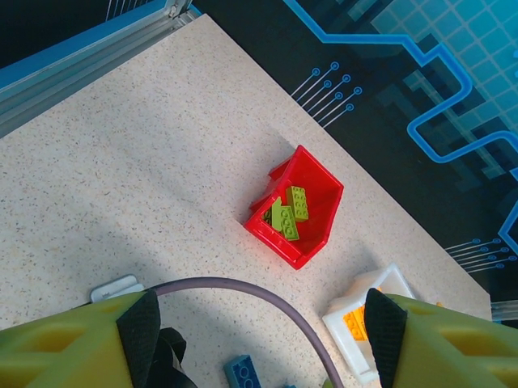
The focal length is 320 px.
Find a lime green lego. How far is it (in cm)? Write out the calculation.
Location: (295, 194)
Endpoints: (294, 186), (300, 221)
Apparent size = sqrt((300 - 294)**2 + (221 - 186)**2) = 36 px
Actual size ~ 6.8 cm
Depth = focal length * actual size / apparent size = 320 * 6.8 / 36 = 60.4 cm
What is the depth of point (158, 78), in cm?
54.4
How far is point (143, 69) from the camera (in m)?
0.54
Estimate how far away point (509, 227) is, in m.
0.76
